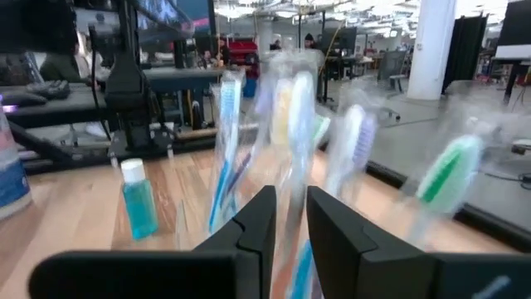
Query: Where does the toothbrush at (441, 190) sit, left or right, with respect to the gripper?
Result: right
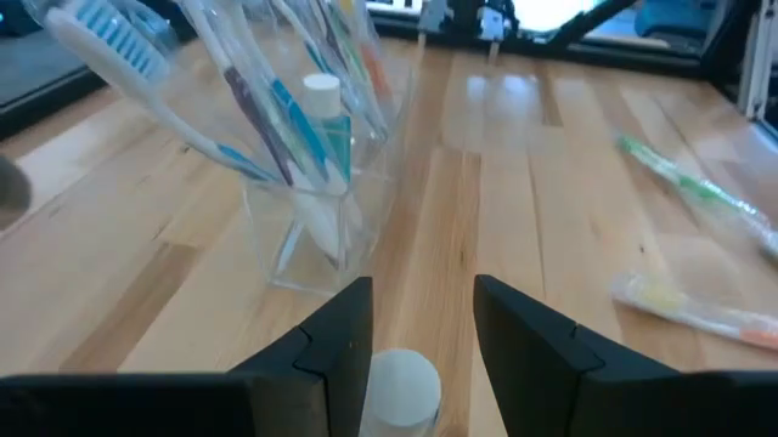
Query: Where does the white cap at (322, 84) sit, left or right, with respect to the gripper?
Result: left
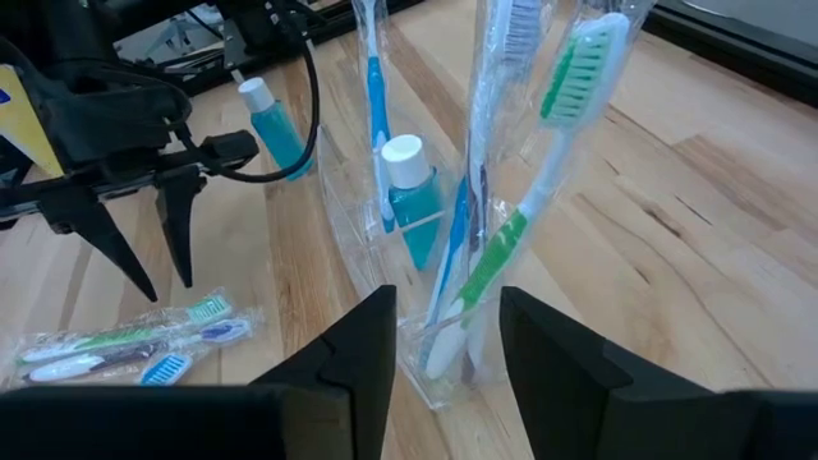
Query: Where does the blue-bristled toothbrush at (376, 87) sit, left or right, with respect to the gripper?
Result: left
